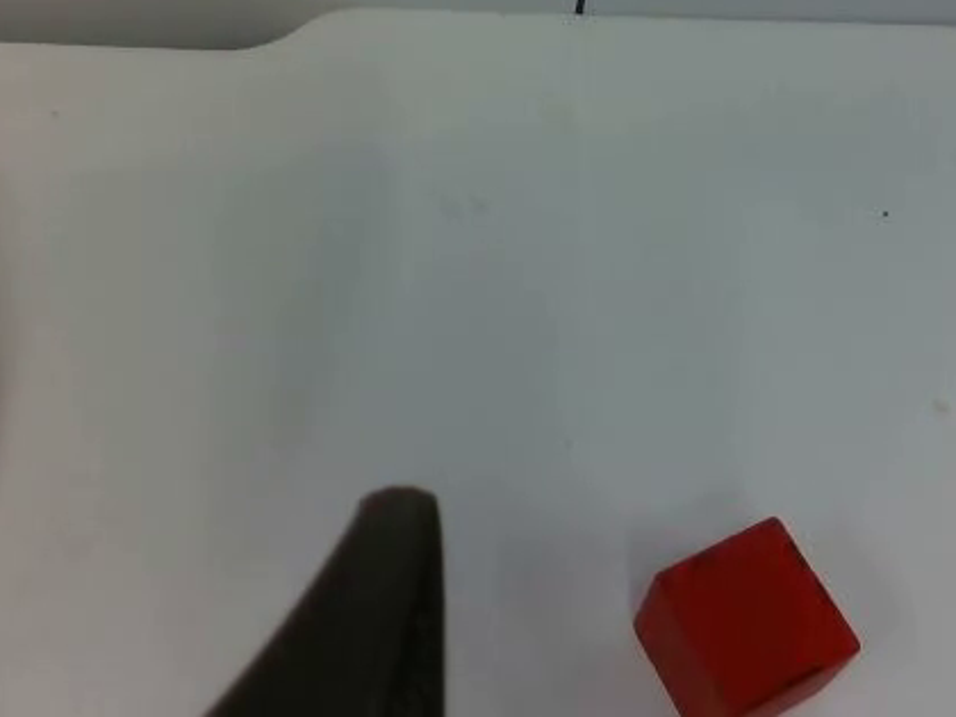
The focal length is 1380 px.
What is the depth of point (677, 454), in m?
0.541
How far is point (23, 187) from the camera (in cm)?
58.8
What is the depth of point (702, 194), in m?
0.619
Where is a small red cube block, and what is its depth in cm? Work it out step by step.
Location: (747, 622)
Opposite edges: (659, 675), (823, 585)
Apparent span = sqrt((823 - 659)^2 + (675 - 585)^2) = 187 px
Physical span: about 6.6 cm
Distance from the camera = focal length * physical span / apparent span = 1380 * 6.6 / 187 = 48.7 cm
